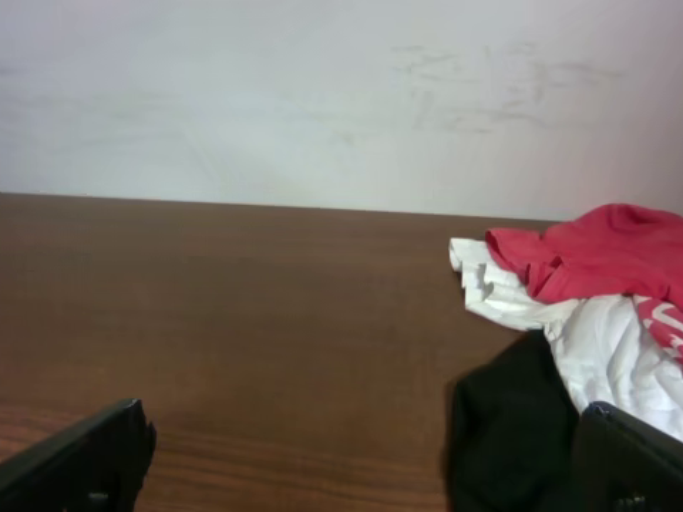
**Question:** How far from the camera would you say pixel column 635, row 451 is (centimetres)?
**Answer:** 7.3

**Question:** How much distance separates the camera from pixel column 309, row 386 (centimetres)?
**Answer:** 34.6

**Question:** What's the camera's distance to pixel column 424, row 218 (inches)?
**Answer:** 23.9

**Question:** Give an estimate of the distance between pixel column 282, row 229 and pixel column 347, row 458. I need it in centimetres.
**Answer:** 34.1

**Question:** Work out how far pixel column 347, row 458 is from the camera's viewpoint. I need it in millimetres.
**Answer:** 289

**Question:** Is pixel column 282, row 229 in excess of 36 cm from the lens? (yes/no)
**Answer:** Yes

